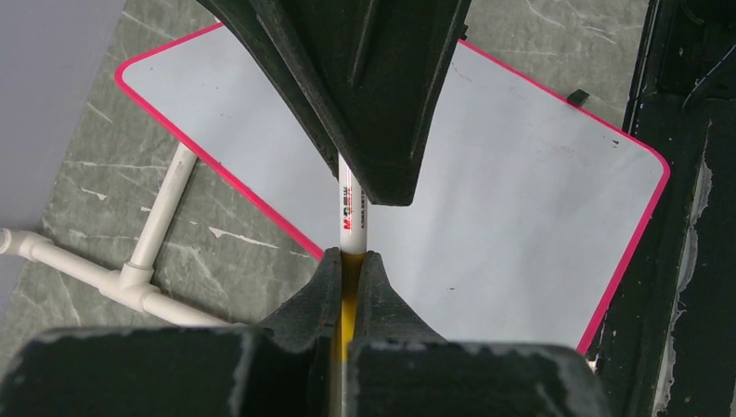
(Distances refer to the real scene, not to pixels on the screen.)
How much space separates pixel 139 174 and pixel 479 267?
1.585 ft

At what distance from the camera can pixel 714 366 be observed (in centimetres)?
34.2

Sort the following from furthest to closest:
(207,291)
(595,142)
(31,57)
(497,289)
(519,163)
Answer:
(31,57) > (207,291) > (595,142) > (519,163) > (497,289)

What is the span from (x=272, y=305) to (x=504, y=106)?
1.078 ft

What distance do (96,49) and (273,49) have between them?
0.622m

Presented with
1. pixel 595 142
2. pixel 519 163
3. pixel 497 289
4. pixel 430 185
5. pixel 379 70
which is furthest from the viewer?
pixel 595 142

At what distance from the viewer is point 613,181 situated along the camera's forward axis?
0.337 meters

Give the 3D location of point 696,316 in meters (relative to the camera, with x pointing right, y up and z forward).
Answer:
(0.298, -0.098, 0.353)

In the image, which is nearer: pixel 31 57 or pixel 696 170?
pixel 696 170

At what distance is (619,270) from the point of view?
284 mm

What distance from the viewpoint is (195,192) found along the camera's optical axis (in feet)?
1.701

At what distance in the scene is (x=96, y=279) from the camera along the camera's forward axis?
49.8 cm

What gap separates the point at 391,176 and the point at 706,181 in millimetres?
408

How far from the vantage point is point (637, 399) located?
354mm

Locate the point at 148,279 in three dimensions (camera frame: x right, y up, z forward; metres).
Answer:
(-0.271, -0.087, 0.495)

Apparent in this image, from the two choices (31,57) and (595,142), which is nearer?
(595,142)

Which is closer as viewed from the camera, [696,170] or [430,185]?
[430,185]

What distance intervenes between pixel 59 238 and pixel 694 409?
2.495 feet

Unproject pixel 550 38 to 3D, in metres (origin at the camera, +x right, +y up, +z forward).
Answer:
(0.205, 0.190, 0.443)

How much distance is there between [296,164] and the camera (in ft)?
1.000

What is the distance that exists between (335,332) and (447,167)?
0.849ft

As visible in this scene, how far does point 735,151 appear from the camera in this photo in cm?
37.1

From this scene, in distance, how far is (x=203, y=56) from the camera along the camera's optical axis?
36.6 centimetres
